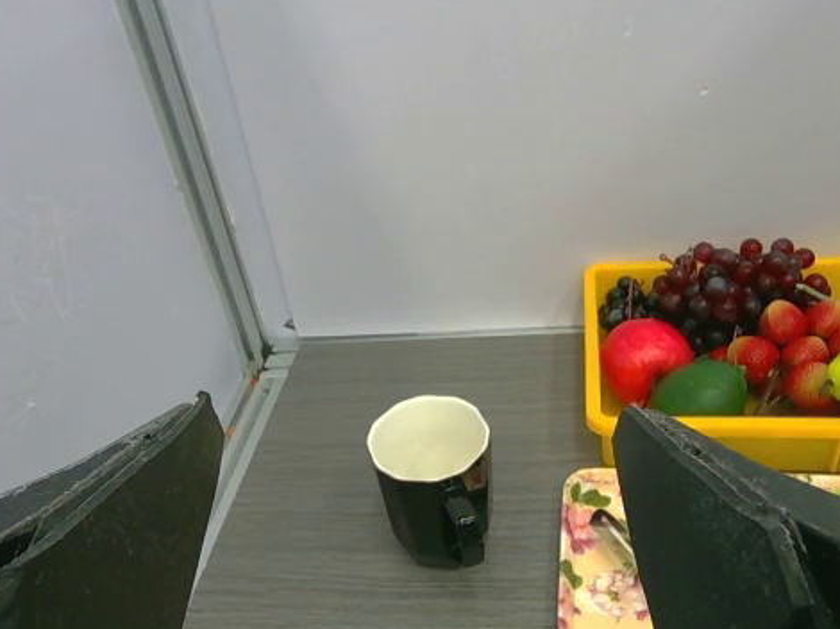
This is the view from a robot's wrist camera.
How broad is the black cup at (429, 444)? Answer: around 73 millimeters
